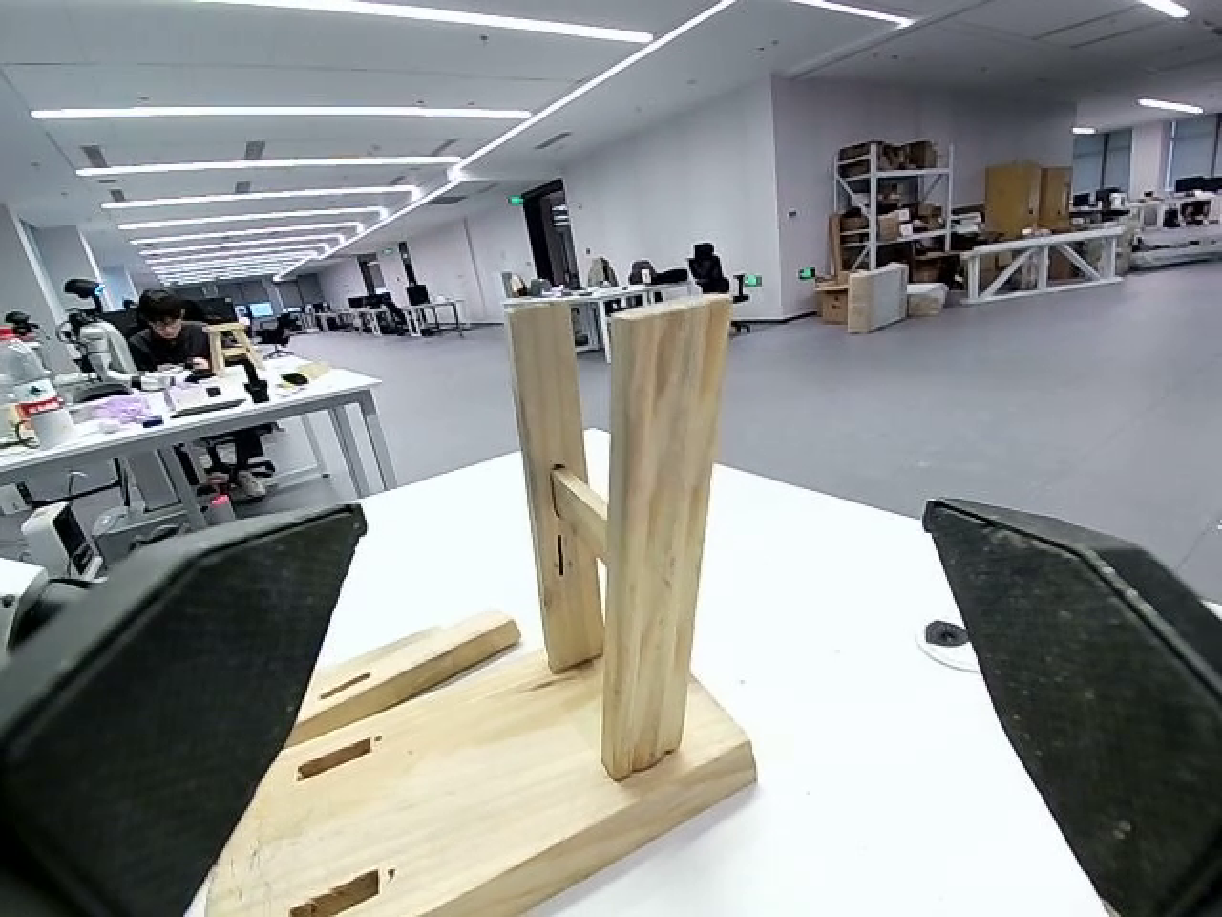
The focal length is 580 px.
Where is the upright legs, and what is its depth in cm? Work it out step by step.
Location: (661, 526)
Edges: (606, 535), (704, 539)
Size in pixels = √((704 − 606)² + (539 − 535)²) = 98 px
Real size ≈ 3.9 cm
Distance from the camera = focal length × real size ÷ size in pixels = 580 × 3.9 ÷ 98 = 23.1 cm
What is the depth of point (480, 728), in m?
0.320
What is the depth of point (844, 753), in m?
0.302
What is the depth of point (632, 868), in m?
0.261
